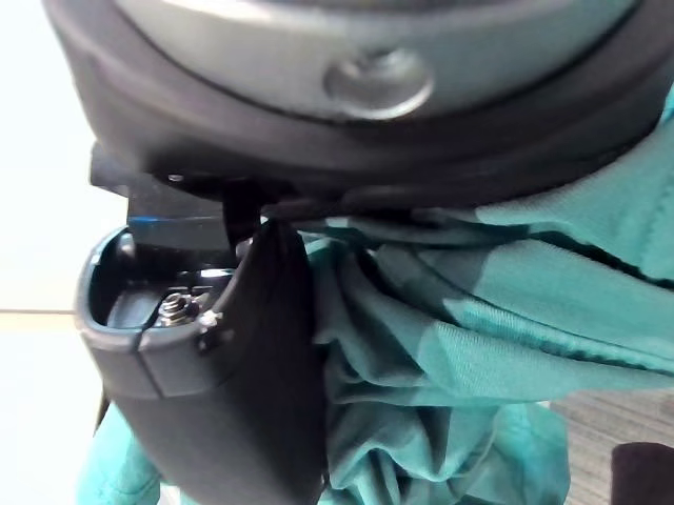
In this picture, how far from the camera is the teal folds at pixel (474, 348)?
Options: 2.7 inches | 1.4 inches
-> 2.7 inches
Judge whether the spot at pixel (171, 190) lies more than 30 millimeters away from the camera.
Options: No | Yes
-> Yes
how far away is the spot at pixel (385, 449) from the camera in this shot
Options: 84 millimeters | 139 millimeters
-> 84 millimeters
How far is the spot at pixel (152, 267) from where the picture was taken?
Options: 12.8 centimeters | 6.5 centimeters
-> 6.5 centimeters
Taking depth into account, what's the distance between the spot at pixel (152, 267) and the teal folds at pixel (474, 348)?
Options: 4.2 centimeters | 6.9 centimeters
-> 6.9 centimeters
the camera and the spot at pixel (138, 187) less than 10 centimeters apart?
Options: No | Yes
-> Yes
